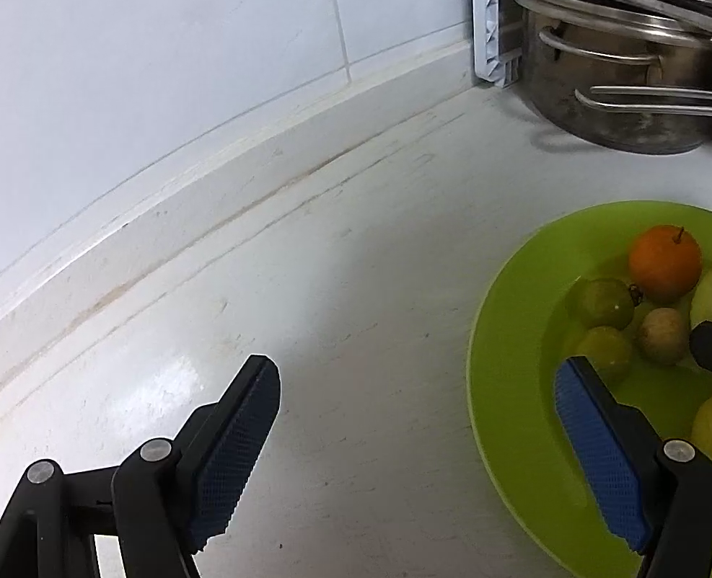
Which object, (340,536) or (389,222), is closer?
(340,536)

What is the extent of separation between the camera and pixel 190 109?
0.871ft

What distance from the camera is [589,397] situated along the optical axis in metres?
0.089

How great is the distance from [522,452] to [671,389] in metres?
0.083

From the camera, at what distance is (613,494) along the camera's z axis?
0.227 feet

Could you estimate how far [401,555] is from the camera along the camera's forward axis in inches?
6.26

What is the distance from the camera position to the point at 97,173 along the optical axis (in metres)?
0.248

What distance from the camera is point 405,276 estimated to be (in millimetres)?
253

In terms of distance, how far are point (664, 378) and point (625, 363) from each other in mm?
32

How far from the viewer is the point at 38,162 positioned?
0.218m

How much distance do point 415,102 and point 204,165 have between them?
0.186 m

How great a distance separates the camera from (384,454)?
0.622ft

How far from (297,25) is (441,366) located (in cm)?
24.4

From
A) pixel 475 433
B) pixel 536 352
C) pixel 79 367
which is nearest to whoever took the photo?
pixel 475 433

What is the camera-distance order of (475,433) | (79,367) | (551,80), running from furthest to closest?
(551,80)
(79,367)
(475,433)

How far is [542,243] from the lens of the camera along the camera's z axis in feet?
0.724

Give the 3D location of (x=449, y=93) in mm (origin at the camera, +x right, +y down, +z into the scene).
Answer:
(83, -178, 369)

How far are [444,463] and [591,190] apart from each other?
0.682ft

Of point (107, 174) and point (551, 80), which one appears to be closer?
point (107, 174)

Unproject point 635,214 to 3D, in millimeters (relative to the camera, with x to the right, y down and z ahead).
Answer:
(163, -42, 221)

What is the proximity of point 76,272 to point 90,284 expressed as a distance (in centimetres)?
1.5

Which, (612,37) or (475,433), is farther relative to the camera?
(612,37)

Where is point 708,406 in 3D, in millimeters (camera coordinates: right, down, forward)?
(136, 51, 130)
